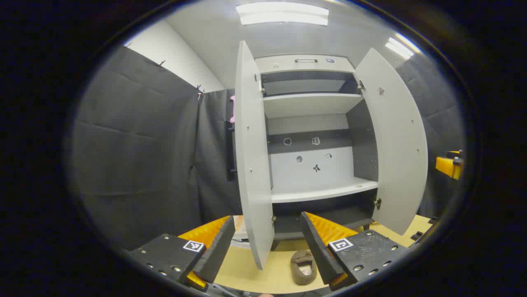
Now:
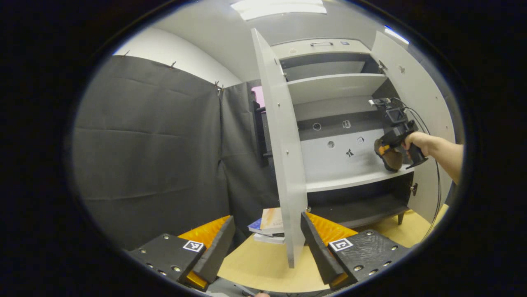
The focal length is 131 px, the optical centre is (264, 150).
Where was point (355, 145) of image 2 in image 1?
[322, 161]
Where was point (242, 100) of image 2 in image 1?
[220, 107]
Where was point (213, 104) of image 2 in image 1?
[192, 108]
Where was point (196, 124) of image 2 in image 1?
[173, 128]
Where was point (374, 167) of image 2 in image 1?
[339, 182]
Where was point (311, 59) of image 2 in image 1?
[292, 77]
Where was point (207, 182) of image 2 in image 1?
[179, 187]
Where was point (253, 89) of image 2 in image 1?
[232, 97]
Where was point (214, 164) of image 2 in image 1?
[187, 169]
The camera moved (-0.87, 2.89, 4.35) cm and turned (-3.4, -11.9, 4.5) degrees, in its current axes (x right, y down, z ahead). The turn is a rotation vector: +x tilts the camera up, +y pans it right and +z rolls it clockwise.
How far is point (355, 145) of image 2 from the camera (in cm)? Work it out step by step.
Match in image 1: (322, 161)
Lens distortion: too large to triangulate
Estimated depth ≈ 61.1 cm
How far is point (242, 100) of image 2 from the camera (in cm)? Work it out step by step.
Match in image 1: (220, 107)
Lens distortion: too large to triangulate
Estimated depth ≈ 125.3 cm
